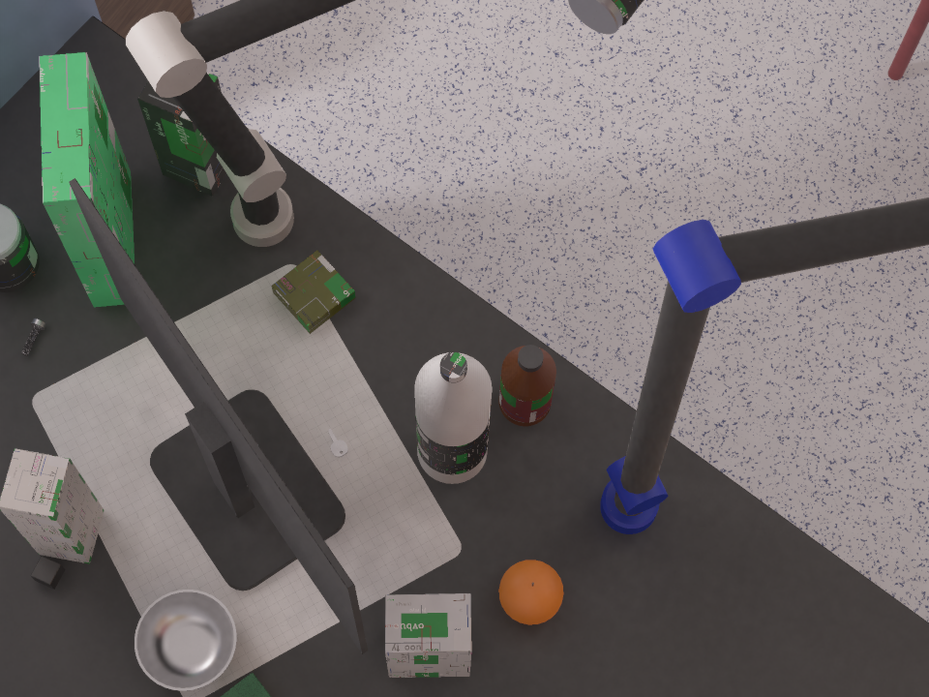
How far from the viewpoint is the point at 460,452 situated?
2.114 m

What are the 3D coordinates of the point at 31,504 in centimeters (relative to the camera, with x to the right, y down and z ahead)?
(-48.2, 17.4, 199.4)

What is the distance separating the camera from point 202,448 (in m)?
2.038

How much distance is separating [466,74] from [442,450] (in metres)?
1.338

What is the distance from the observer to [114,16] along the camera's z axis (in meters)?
3.047

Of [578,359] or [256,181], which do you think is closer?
[256,181]

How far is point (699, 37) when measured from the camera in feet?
10.912

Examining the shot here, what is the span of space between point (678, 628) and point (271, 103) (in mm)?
1481

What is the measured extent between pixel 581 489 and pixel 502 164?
112.0cm

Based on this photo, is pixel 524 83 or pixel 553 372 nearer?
pixel 553 372

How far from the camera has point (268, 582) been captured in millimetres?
2188

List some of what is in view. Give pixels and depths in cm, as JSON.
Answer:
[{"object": "bolt", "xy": [33, 335], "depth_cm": 228.4}, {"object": "bottle", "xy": [452, 416], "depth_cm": 200.8}]

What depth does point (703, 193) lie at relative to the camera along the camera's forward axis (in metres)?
3.214

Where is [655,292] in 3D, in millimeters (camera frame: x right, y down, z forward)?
(335, -98, 3145)

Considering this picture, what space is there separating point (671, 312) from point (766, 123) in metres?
1.786

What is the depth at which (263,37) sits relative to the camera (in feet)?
6.309

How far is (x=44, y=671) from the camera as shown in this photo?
2147mm

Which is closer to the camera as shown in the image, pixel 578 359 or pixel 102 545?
pixel 102 545
